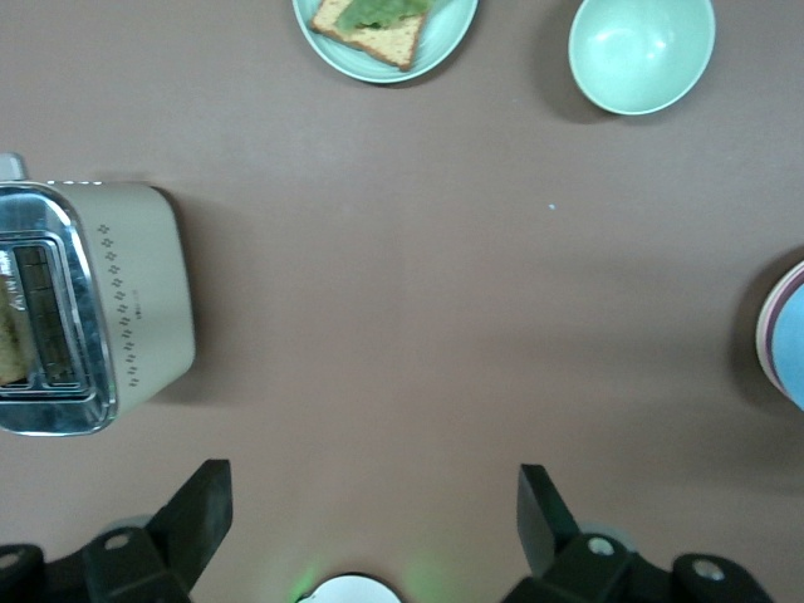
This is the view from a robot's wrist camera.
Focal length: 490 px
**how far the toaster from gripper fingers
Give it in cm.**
~42.1 centimetres

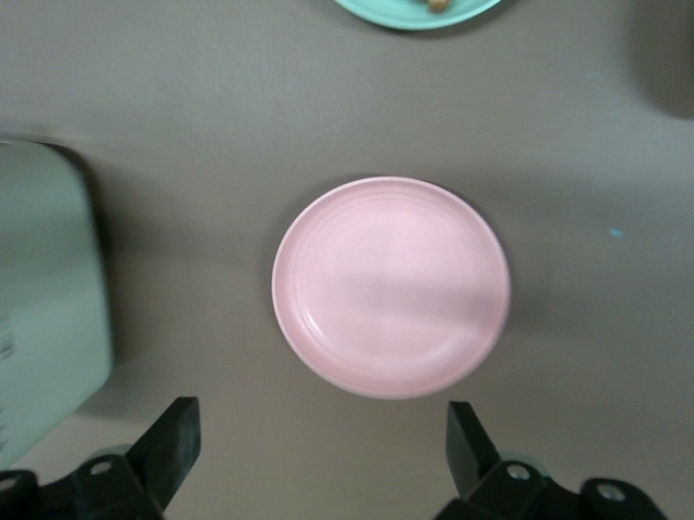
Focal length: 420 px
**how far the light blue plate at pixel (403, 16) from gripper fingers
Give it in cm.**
~28.9 centimetres

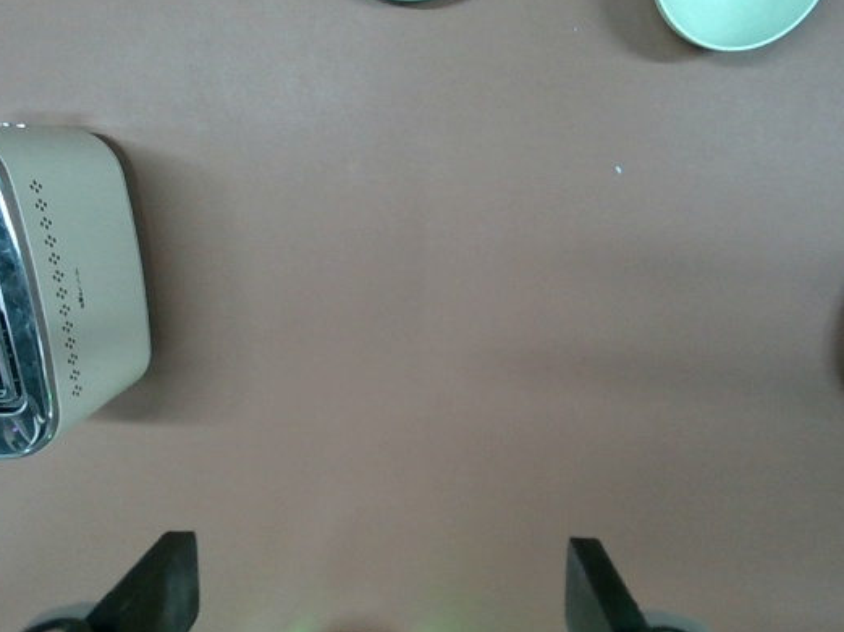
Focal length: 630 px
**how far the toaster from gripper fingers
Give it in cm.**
~40.8 centimetres

